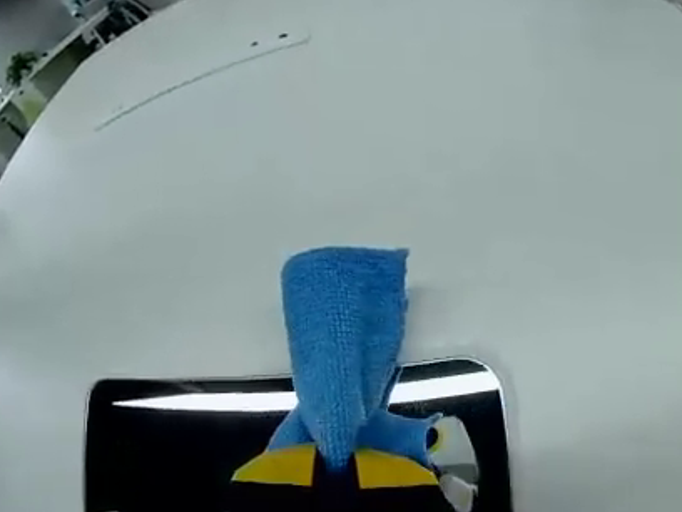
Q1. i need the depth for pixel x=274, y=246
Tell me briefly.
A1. Along the camera's viewing axis, pixel x=274, y=246 is 18.7 centimeters out.

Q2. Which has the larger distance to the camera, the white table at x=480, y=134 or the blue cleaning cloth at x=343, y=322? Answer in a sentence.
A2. For the white table at x=480, y=134 versus the blue cleaning cloth at x=343, y=322, the deeper object is the white table.

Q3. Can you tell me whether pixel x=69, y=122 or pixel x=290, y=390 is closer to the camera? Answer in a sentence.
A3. Of the two, pixel x=69, y=122 and pixel x=290, y=390, the one nearest the camera is pixel x=290, y=390.

